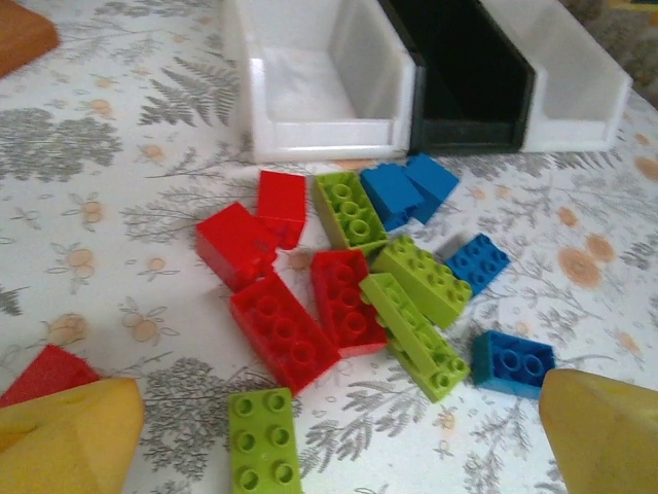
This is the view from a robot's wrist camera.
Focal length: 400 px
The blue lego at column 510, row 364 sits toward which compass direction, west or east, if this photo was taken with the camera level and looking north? east
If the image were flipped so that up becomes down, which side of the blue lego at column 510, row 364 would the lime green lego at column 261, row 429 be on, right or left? left
